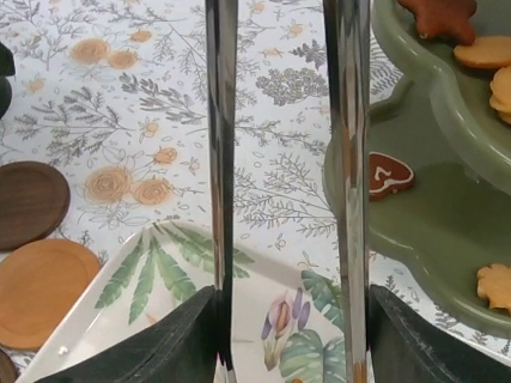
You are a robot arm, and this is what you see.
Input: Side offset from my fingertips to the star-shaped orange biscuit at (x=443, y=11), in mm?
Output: 84 millimeters right.
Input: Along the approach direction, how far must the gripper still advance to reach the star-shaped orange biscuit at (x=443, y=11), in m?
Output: 0.193 meters.
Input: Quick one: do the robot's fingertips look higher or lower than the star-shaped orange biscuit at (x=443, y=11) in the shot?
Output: Lower.
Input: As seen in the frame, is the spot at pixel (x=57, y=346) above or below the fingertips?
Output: Below.
